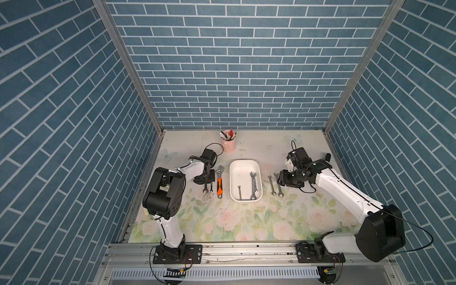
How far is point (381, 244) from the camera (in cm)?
41.5
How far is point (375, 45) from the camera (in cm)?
82.3
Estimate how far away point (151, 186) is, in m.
0.513
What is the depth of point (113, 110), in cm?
79.5
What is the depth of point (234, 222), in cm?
83.8
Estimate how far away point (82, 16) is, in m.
0.630
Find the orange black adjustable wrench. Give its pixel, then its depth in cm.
(221, 168), 101.9 cm
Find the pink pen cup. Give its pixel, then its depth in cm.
(227, 146), 104.5 cm
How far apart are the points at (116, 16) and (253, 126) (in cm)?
90.7
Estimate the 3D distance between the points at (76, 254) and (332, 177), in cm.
90.9
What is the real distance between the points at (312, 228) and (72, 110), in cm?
107.3
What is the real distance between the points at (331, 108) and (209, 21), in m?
0.874
